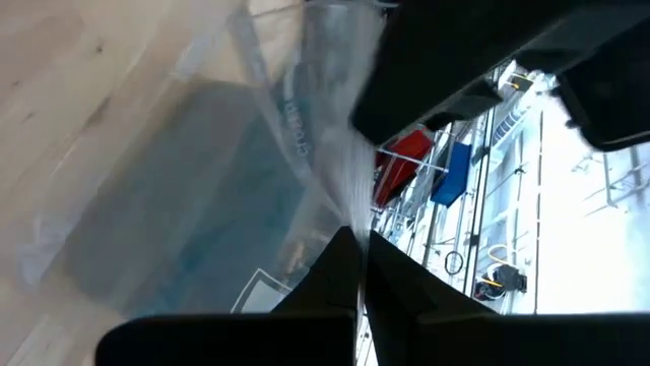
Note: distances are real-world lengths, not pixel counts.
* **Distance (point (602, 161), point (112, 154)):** 407.6 cm
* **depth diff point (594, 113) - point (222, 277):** -26.9 cm
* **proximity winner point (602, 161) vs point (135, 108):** point (135, 108)
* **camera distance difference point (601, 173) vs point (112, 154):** 286.9 cm
